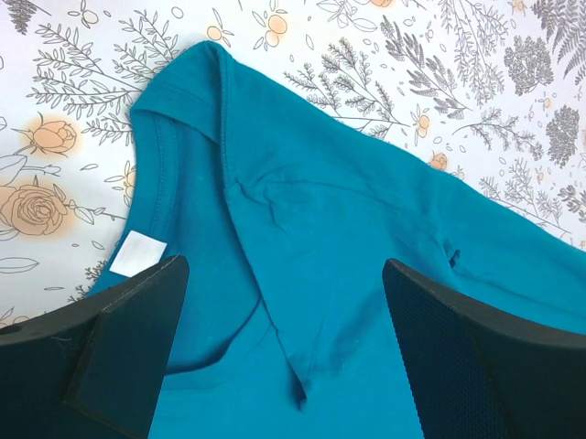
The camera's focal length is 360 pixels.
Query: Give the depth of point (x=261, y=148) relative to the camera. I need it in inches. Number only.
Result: 8.8
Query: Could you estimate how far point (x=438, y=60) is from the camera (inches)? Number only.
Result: 11.2
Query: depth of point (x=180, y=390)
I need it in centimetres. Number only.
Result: 23.0
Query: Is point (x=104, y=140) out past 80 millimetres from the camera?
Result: Yep
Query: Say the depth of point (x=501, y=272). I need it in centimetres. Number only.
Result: 34.4
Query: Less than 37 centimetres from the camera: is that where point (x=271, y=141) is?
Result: Yep
